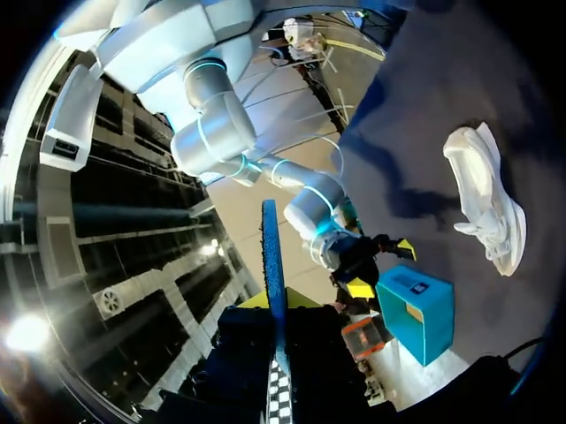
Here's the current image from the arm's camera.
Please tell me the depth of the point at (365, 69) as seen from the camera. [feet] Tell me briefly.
About 3.7 feet from the camera.
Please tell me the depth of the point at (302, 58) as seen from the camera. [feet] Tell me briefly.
About 5.5 feet from the camera.
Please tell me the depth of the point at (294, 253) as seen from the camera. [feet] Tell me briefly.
About 7.7 feet from the camera.
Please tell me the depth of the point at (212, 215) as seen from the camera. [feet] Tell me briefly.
About 20.9 feet from the camera.
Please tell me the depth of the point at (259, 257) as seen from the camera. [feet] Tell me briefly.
About 7.7 feet from the camera.
